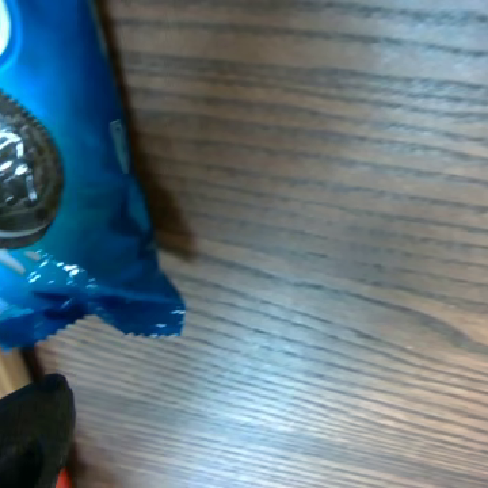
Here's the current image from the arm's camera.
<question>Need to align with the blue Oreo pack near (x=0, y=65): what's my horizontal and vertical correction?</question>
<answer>left: 6.3 cm / up: 6.5 cm</answer>
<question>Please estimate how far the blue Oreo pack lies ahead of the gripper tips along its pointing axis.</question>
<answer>around 3.1 cm</answer>
